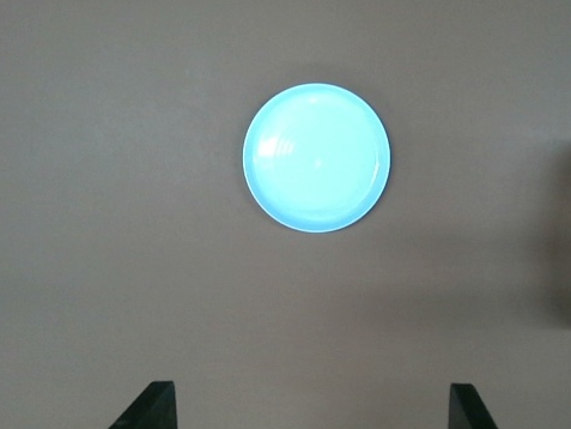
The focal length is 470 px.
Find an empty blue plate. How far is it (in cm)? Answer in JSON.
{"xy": [315, 157], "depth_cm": 59.4}
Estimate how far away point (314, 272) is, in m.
0.620
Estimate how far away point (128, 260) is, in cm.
61.1
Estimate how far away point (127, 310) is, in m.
0.618
